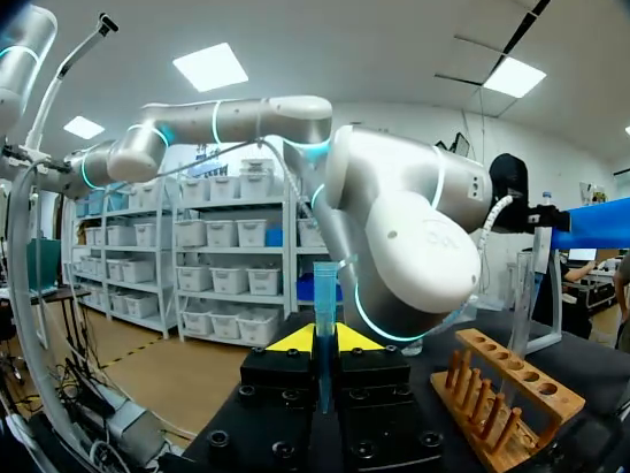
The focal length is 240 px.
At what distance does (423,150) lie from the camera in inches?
8.81

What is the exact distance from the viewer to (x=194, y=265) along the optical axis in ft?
8.303

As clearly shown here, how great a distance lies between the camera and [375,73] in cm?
193.4

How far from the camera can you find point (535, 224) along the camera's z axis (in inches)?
8.99

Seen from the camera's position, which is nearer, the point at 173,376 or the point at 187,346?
the point at 173,376

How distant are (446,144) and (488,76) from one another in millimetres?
980

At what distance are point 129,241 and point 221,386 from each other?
7.195 ft

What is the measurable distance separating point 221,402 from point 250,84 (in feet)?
9.104

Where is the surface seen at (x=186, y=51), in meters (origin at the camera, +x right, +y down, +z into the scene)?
(-1.167, -1.639, 1.457)

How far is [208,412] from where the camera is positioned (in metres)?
1.048

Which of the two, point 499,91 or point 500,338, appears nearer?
point 500,338

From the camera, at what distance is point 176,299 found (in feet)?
6.818

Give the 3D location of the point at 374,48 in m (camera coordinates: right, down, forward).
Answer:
(0.486, -1.622, 1.590)

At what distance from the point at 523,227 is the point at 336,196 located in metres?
0.262

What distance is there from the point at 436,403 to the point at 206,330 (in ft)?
7.320

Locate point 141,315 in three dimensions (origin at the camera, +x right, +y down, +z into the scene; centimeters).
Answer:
(-203.0, 91.1, 219.1)

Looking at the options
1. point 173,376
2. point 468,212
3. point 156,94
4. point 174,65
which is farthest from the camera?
point 156,94

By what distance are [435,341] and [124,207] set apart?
348.7 cm

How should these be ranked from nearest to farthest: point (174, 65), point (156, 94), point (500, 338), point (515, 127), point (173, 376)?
point (500, 338), point (173, 376), point (174, 65), point (156, 94), point (515, 127)

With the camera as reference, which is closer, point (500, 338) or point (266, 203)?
point (500, 338)

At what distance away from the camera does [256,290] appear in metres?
2.031

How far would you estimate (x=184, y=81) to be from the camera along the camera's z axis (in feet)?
6.137

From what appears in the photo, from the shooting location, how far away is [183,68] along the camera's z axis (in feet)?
5.336
